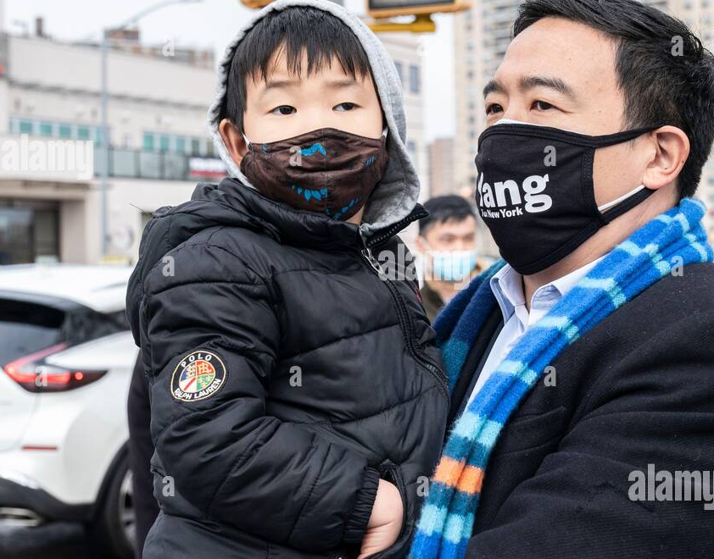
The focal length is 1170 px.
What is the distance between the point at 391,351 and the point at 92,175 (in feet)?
136

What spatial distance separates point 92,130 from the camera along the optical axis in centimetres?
4772

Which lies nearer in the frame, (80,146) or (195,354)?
(195,354)

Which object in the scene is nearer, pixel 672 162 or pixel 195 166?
pixel 672 162

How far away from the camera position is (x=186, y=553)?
6.17 feet

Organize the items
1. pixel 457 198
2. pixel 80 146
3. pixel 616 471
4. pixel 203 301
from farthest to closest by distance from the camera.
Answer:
pixel 80 146 → pixel 457 198 → pixel 203 301 → pixel 616 471

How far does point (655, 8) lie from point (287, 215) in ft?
2.48

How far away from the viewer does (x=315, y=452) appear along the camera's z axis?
184 cm

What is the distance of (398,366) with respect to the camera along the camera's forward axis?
2043mm

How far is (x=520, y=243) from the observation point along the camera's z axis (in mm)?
2011

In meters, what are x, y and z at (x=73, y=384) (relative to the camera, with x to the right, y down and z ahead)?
(-1.72, 0.64, 7.17)

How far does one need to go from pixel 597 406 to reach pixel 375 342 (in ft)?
1.54

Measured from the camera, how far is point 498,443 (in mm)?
1798

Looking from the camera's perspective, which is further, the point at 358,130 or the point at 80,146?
the point at 80,146

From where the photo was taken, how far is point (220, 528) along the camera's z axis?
1878mm

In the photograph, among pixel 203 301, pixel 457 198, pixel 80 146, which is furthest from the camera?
pixel 80 146

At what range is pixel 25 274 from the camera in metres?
7.96

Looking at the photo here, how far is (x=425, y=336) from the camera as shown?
2180 mm

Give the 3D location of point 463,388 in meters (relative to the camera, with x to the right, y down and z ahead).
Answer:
(0.19, 0.20, 2.10)

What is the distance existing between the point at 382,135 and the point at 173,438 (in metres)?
0.75

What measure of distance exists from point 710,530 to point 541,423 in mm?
296

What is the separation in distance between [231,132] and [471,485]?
2.91 feet

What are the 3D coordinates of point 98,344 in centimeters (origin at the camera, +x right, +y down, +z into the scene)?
(-161, 41, 736)
